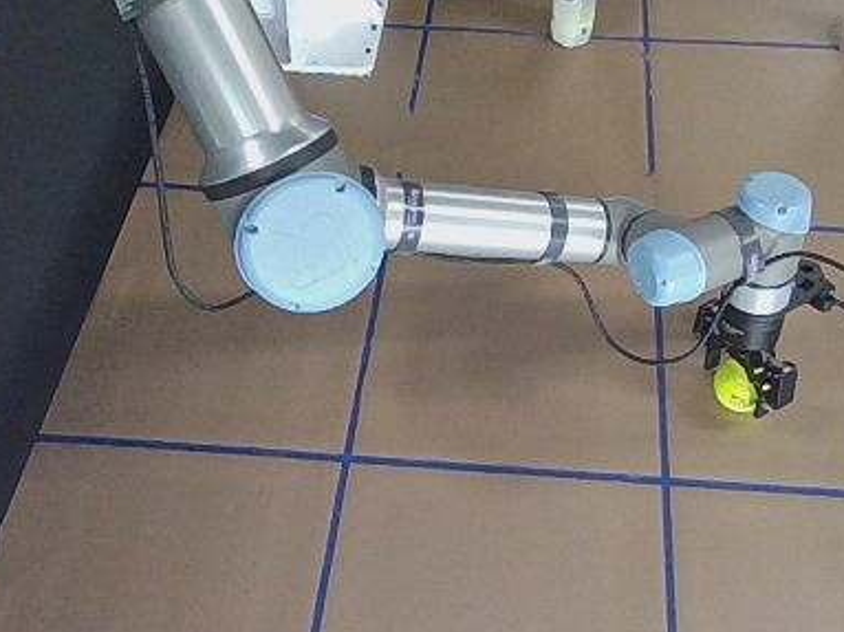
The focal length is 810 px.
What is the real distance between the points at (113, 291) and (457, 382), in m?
0.51
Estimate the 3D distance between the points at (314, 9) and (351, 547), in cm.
86.3
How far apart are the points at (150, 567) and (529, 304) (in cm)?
56.9
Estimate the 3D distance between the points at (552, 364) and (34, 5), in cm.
83.9
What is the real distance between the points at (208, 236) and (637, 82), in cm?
74.6
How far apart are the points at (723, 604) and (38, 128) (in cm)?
108.2
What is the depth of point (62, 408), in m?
1.06
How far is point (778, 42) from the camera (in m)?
1.46
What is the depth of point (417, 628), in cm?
91.2
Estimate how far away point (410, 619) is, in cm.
91.8
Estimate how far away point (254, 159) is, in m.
0.62
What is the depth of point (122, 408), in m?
1.06
